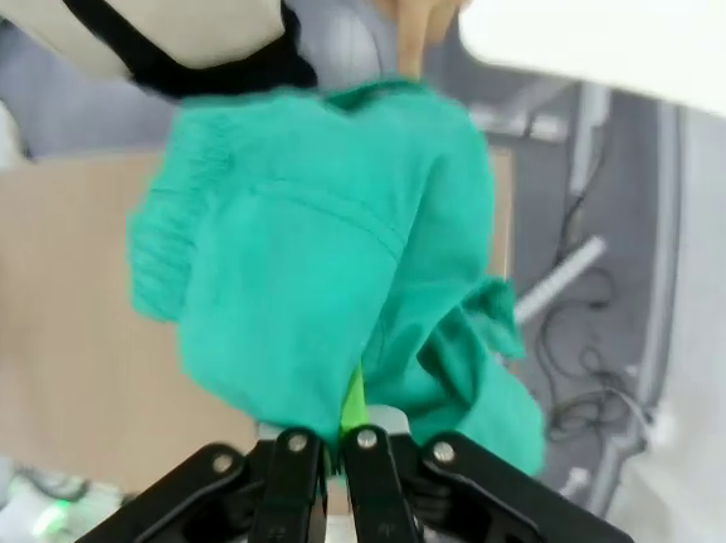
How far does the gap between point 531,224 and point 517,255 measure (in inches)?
4.73

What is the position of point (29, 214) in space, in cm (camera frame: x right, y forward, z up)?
(-57.0, 64.3, 10.3)

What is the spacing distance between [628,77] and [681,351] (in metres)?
1.245

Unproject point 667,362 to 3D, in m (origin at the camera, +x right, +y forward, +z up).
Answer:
(1.178, 1.487, -0.340)

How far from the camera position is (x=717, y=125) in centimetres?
119.3

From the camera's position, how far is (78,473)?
700 millimetres

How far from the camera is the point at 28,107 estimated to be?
1.500 meters

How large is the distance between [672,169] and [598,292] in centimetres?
57.0

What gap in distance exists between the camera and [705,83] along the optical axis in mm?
609

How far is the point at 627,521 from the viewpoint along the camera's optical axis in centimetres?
140.8

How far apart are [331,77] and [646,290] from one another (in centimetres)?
139.3

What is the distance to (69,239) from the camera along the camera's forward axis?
64.6 centimetres

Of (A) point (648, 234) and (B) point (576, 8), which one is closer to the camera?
(B) point (576, 8)

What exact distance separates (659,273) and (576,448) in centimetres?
75.5

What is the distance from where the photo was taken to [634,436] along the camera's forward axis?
156.7cm

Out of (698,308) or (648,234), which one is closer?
(698,308)

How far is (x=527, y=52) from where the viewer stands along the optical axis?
614 millimetres

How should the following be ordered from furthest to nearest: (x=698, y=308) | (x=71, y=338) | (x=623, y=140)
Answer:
1. (x=623, y=140)
2. (x=698, y=308)
3. (x=71, y=338)

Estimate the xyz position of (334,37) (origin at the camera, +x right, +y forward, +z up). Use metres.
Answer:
(-0.095, 1.469, 0.819)

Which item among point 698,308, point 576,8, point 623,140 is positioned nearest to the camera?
point 576,8

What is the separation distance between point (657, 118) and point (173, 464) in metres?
1.890

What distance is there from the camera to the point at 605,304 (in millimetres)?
1544

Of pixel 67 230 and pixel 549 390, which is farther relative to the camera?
pixel 549 390
